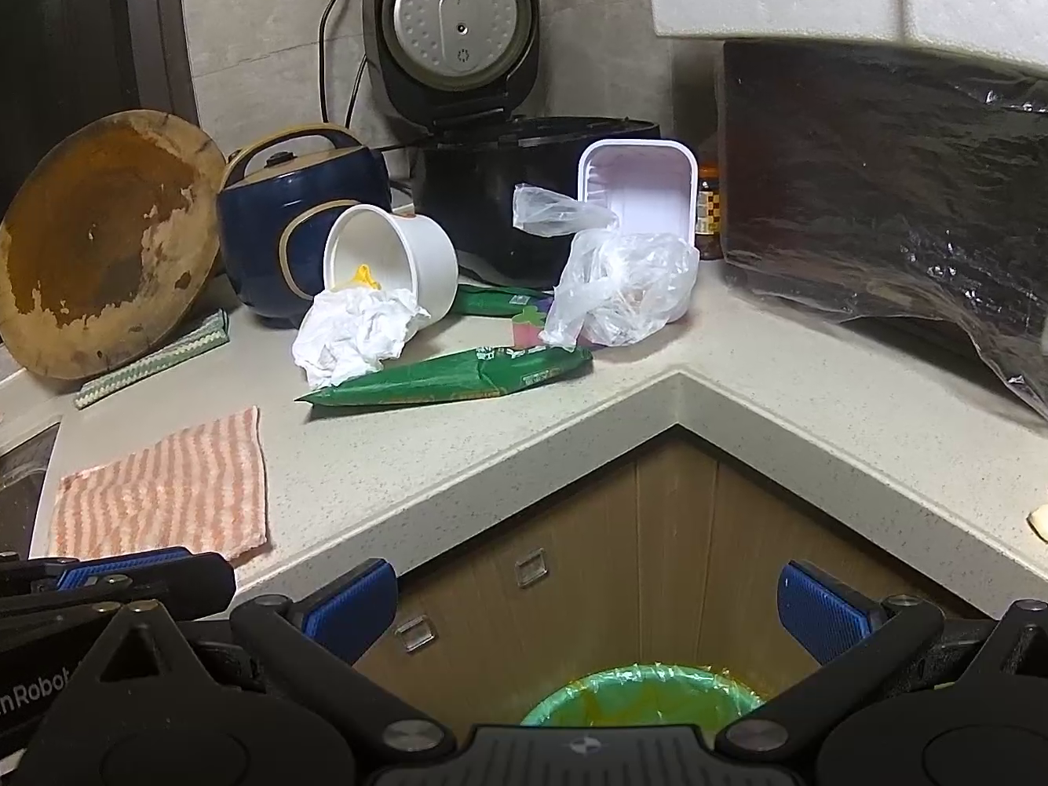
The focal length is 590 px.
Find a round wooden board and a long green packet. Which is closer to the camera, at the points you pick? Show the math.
Round wooden board: at (108, 239), depth ≈ 54.7 cm
Long green packet: at (475, 374), depth ≈ 47.4 cm
Compare the depths: 47.4 < 54.7
Closer to the camera: long green packet
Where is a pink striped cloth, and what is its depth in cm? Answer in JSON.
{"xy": [191, 491], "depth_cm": 38.0}
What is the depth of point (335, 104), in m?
0.707
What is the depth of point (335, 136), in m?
0.615
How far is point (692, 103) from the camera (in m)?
0.709
